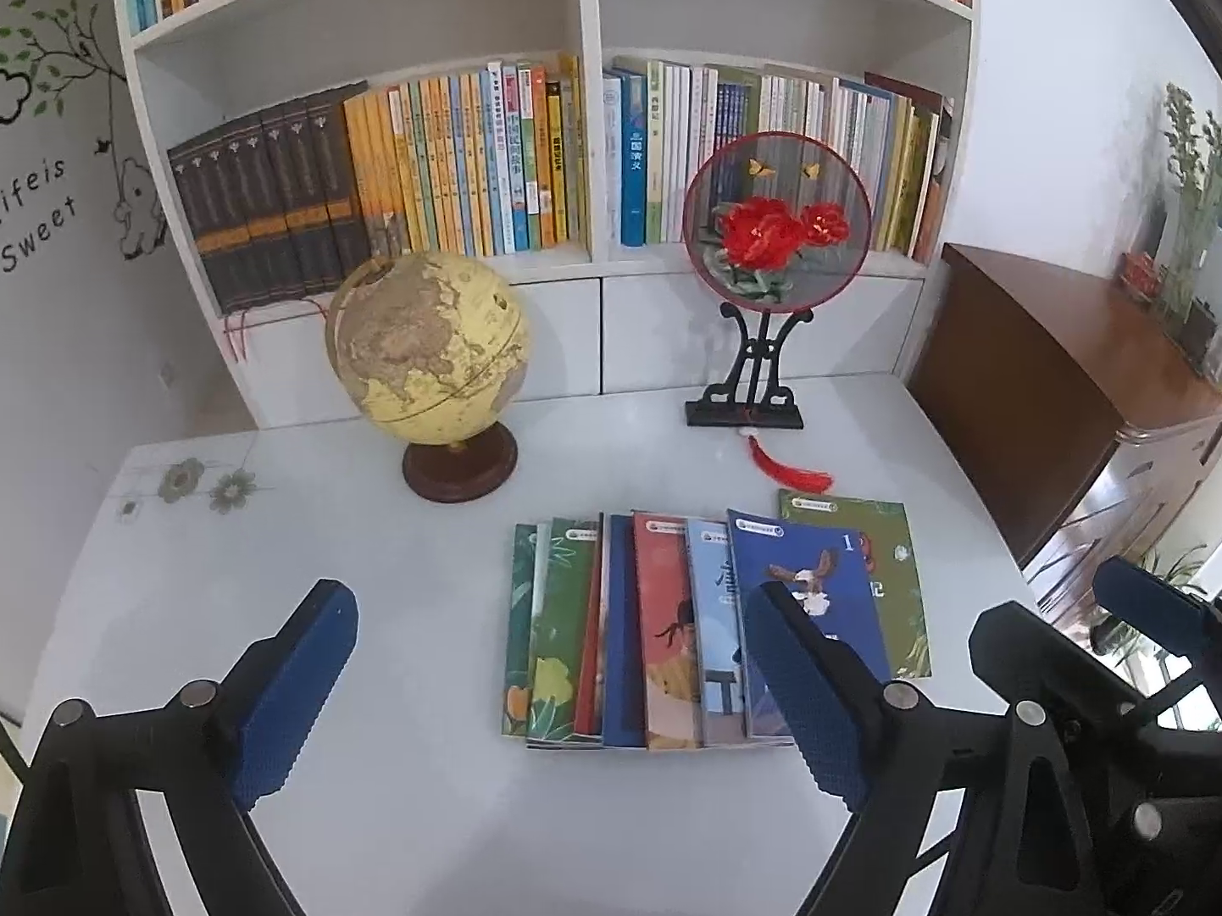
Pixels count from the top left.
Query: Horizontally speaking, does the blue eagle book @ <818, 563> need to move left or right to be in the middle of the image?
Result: left
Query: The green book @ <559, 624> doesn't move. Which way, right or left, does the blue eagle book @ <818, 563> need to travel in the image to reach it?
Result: left
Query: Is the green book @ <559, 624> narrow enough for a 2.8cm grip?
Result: no
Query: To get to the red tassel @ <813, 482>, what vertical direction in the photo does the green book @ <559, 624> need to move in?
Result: up
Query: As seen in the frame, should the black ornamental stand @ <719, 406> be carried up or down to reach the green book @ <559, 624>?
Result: down
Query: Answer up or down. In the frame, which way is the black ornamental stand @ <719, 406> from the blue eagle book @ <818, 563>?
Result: up
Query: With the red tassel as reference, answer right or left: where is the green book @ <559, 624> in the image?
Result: left
